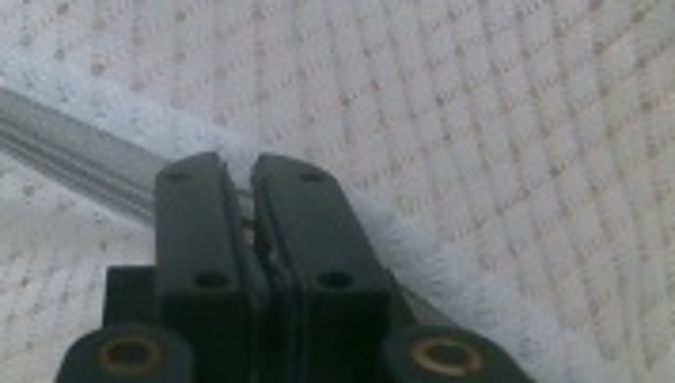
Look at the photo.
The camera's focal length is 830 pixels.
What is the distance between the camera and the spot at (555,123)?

6.0in

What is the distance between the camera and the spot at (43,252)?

6.5in

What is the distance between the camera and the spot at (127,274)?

3.5in

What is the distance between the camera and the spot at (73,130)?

5.7in

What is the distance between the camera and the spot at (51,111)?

5.7in

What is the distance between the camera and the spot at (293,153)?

6.3in

